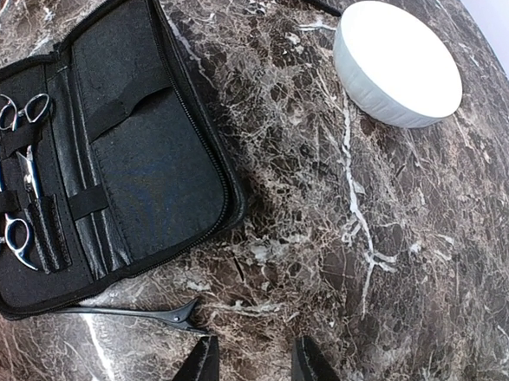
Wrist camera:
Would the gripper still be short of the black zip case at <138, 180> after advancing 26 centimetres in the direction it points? No
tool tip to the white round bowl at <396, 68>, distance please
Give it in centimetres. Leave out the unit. 20.3
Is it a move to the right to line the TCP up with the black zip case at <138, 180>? No
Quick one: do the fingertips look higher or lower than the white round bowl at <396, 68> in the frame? Lower
